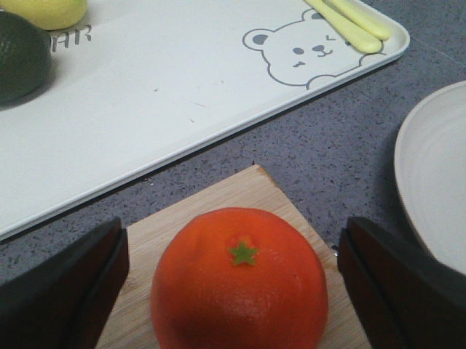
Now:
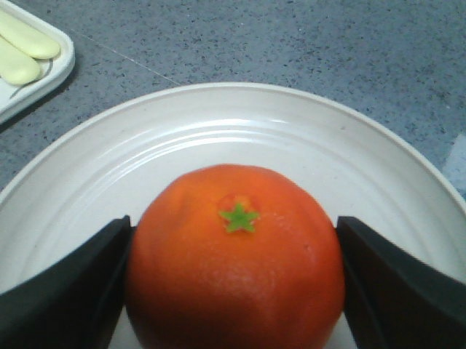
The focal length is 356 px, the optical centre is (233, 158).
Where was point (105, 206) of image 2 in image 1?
[454, 142]
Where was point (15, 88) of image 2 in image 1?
[361, 54]
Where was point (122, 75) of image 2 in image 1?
[437, 62]
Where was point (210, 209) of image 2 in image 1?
moved
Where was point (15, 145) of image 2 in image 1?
[369, 91]
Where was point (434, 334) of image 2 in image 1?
on the gripper
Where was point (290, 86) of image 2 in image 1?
out of view
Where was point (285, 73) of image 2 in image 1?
out of view
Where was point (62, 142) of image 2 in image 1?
[440, 93]
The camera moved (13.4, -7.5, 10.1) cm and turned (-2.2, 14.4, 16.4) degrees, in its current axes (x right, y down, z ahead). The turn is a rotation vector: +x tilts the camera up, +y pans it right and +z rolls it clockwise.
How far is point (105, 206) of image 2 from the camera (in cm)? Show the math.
Same point in image 1: (454, 142)
Lens distortion: small
Without the rotation = (454, 142) rotated by (2.2, -14.4, -16.4) degrees = (333, 87)
Parallax in x = 333 − 105 = 228 px
Pixels from centre = 333 − 233 = 100 px
Depth = (focal length × move right − pixels from centre × move ahead) ÷ parallax = (356 × 13.4 − 100 × 10.1) ÷ 228 = (4770.4 − 1010) ÷ 228 = 3760.4 ÷ 228 = 16.5 cm
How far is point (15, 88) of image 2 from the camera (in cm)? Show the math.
Same point in image 1: (361, 54)
Lens distortion: small
Without the rotation = (361, 54) rotated by (2.2, -14.4, -16.4) degrees = (234, 26)
Parallax in x = 234 − 15 = 219 px
Pixels from centre = 234 − 233 = 1 px
Depth = (focal length × move right − pixels from centre × move ahead) ÷ parallax = (356 × 13.4 − 1 × 10.1) ÷ 219 = (4770.4 − 10.1) ÷ 219 = 4760.3 ÷ 219 = 21.7 cm
